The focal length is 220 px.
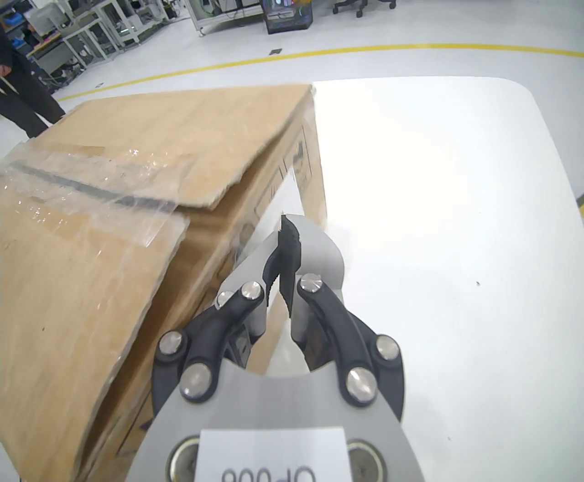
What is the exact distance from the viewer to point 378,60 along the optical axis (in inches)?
61.30

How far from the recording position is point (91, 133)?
0.182m

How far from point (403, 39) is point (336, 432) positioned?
8.122 feet

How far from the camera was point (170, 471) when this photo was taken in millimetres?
42

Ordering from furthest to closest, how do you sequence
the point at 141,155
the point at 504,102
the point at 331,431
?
1. the point at 504,102
2. the point at 141,155
3. the point at 331,431

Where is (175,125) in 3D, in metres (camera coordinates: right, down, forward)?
(-0.078, -0.079, 0.155)

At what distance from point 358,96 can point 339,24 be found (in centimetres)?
250.7

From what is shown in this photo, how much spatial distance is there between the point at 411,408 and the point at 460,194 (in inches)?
9.18

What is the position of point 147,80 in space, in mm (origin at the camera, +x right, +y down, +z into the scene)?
(-1613, -1848, 2485)

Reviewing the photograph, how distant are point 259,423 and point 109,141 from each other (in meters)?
0.209

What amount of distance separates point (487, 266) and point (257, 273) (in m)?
0.244

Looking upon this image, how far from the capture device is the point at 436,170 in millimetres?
275

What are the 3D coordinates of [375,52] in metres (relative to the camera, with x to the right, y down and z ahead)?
(0.723, -1.443, 1.624)

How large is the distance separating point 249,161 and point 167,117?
101 millimetres

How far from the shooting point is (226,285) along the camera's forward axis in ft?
0.296

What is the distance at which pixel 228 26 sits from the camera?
9.202 ft

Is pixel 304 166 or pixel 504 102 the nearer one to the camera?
pixel 304 166

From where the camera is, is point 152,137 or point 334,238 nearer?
point 152,137

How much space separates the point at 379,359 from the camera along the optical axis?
66 mm

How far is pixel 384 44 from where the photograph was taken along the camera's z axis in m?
1.654

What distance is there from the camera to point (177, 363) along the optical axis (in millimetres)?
64

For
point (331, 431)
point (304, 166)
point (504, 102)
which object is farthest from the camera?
point (504, 102)

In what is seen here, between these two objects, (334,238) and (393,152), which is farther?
(393,152)
